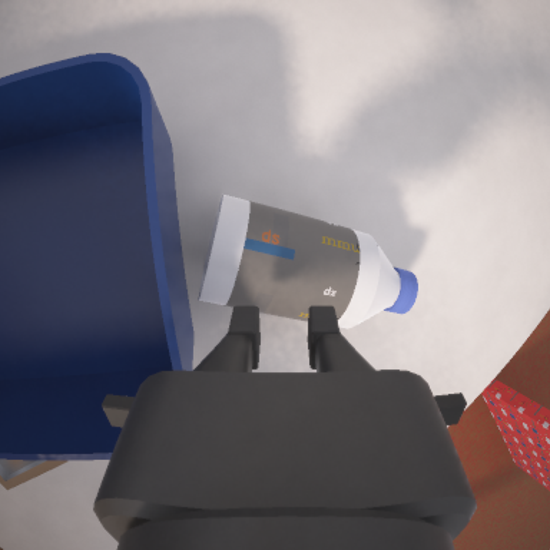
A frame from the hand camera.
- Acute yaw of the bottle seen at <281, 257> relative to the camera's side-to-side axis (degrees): 14
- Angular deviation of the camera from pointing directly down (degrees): 15
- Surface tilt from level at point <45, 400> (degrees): 90
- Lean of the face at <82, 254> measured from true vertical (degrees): 90
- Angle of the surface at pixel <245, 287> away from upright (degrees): 63
